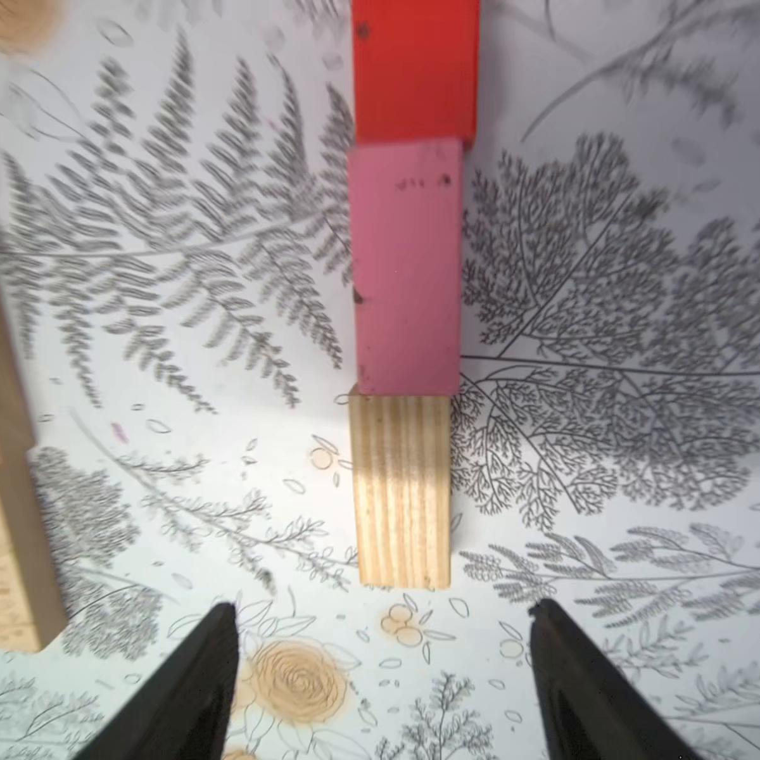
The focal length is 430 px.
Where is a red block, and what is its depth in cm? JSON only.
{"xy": [413, 38], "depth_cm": 9.9}
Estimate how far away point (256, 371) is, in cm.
14.1
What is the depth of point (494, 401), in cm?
13.3
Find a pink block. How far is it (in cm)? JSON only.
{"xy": [405, 178], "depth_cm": 10.7}
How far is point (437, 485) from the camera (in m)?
0.127
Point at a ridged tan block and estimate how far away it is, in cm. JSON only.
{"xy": [401, 425], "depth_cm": 12.4}
